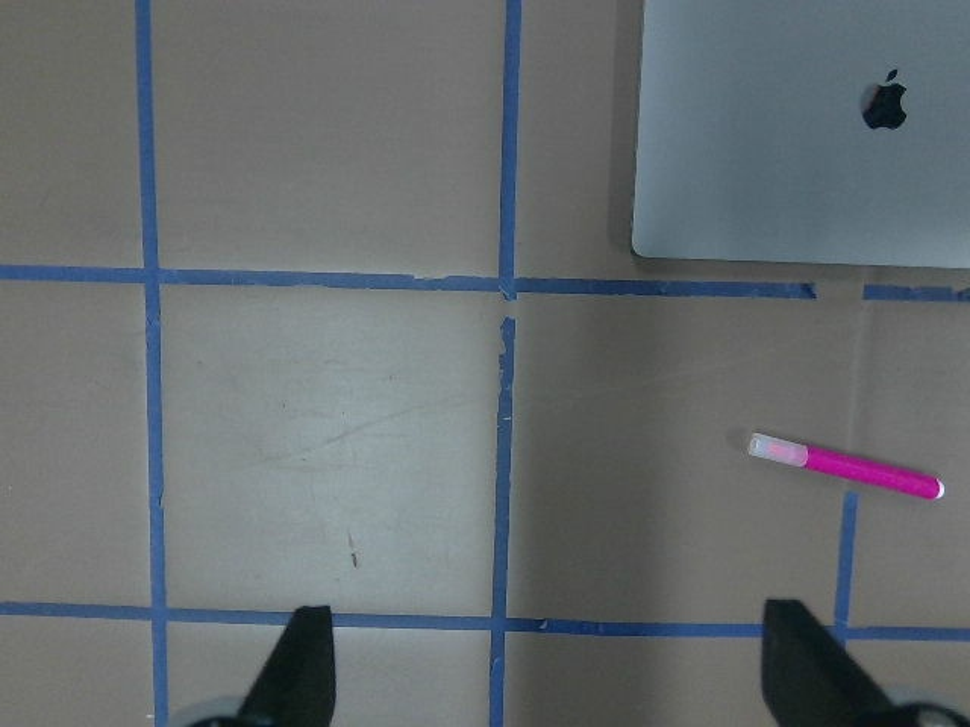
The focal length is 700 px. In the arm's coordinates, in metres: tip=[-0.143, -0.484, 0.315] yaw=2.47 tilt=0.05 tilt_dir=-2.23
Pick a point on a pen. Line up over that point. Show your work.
Pen: at (844, 465)
Where the gripper would land: (511, 421)
Error right in the image ~ 0.222 m
Error up in the image ~ -0.034 m
Image right, in the arm's axes = (cos(yaw), sin(yaw)) = (cos(2.47), sin(2.47)) = (-0.783, 0.622)
Image up, in the arm's axes = (-sin(yaw), cos(yaw)) = (-0.622, -0.783)
Move = error right * image right + error up * image up = 0.222 * (-0.783, 0.622) + (-0.034) * (-0.622, -0.783) = (-0.153, 0.165) m
Goal = tip + move = (-0.143, -0.484) + (-0.153, 0.165) = (-0.296, -0.319) m
Distance to move = sqrt((-0.153)**2 + 0.165**2) = 0.225 m
Already lined up (within 0.02 m)? 0.225 >= 0.02, so no
